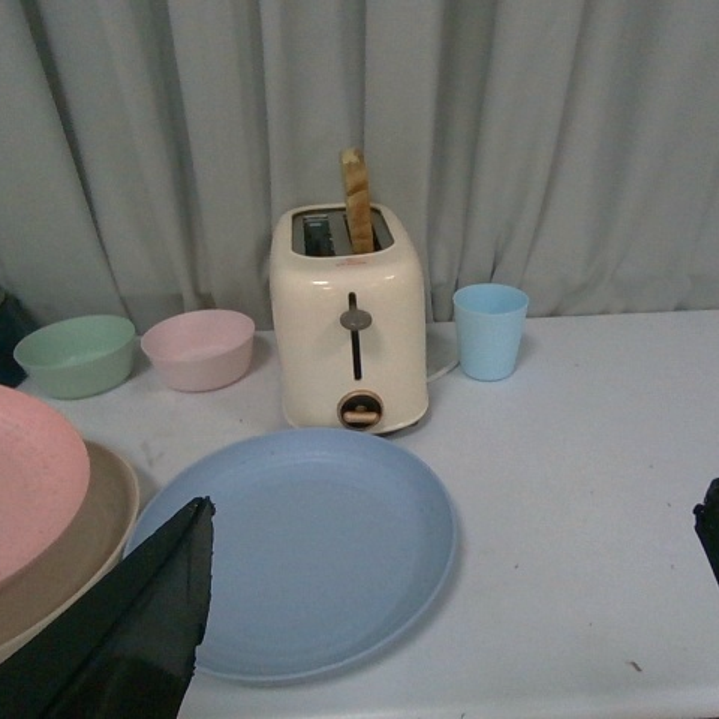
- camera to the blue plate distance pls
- About 45.1 centimetres from the camera.
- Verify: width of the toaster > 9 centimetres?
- yes
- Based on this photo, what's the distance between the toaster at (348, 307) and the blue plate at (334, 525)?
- That's roughly 16.9 centimetres.
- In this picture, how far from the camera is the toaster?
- I'd estimate 47.5 centimetres.
